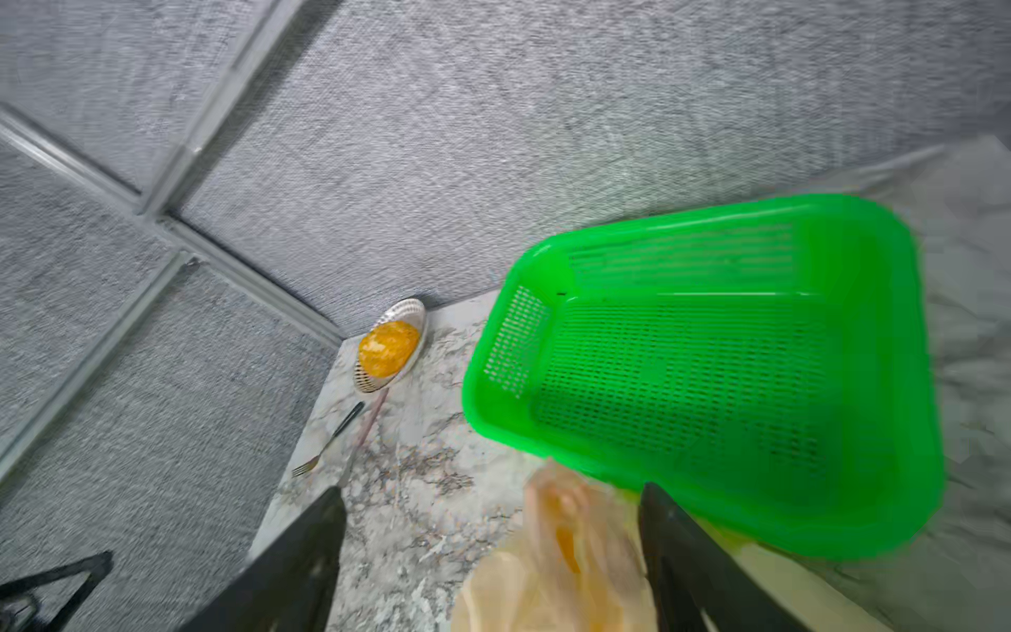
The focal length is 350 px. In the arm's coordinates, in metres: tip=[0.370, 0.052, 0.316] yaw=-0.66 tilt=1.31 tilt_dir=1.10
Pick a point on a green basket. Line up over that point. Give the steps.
Green basket: pixel (700, 352)
Where the gripper would land: (721, 628)
Offset right in the image ≈ 0.069 m, ignoring height (the point only appears left of the landing spot because of the viewpoint)
Offset up in the image ≈ 0.213 m
Image right, in the arm's axes = (cos(yaw), sin(yaw)) = (cos(-0.66), sin(-0.66)) = (0.790, -0.613)
Image up, in the arm's axes = (-sin(yaw), cos(yaw)) = (0.613, 0.790)
Move = offset right · image right + offset up · image up = 0.069 · (0.790, -0.613) + 0.213 · (0.613, 0.790) = (0.185, 0.126) m
Goal = tip + move = (0.370, 0.052) + (0.185, 0.126) = (0.555, 0.178) m
Length of the move = √(0.185² + 0.126²) = 0.224 m
Already lined up (within 0.02 m)? 0.224 ≥ 0.02, so no
